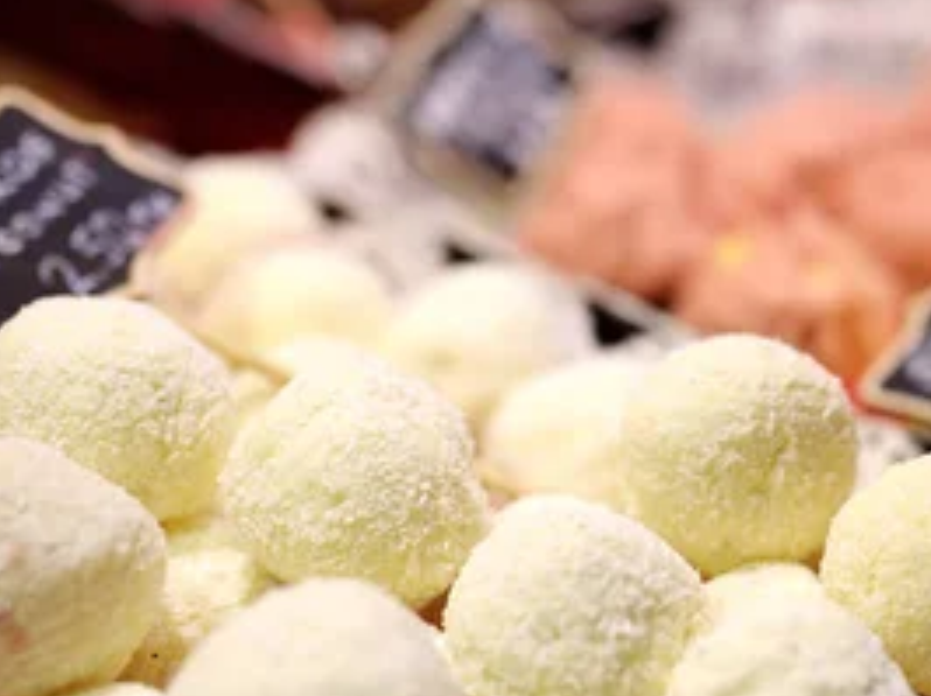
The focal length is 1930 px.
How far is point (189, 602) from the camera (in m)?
0.27
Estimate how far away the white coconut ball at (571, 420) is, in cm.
31.7
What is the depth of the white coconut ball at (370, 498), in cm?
26.2
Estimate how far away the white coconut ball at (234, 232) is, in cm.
38.1
